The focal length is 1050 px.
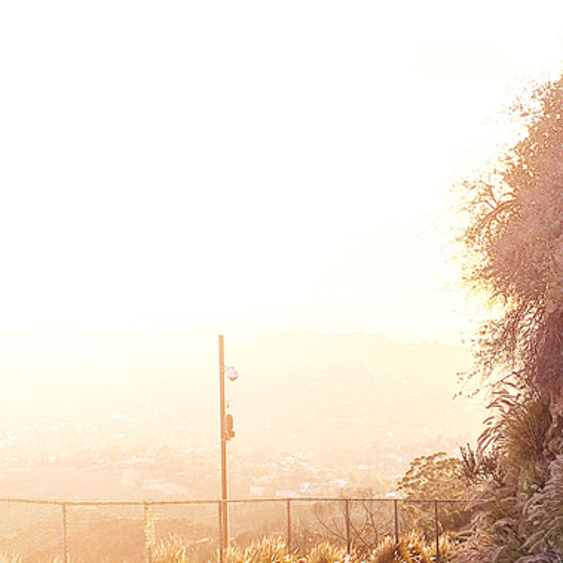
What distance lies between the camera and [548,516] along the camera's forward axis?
807 centimetres

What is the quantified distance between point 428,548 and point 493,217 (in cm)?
1742

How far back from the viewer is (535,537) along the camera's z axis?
26.6ft

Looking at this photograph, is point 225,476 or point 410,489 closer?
point 225,476

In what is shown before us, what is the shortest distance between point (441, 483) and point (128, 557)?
34.1ft

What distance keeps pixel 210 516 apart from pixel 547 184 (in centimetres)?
4723

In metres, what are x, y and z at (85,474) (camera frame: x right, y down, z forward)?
(-14.19, 14.00, 75.86)

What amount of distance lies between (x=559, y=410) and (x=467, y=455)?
6.07ft

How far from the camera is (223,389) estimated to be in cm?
2472

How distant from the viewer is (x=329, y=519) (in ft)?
130

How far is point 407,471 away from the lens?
37.7 m

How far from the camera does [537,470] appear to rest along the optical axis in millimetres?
8942

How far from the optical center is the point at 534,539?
8117 mm

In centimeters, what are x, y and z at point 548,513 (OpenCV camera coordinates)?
(211, 182, 808)

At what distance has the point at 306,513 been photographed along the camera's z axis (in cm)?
4021

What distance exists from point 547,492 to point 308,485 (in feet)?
218

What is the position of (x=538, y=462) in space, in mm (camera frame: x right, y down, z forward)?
(2276, 1602, 9122)

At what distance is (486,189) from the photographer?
12317 millimetres

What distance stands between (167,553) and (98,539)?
2232 centimetres
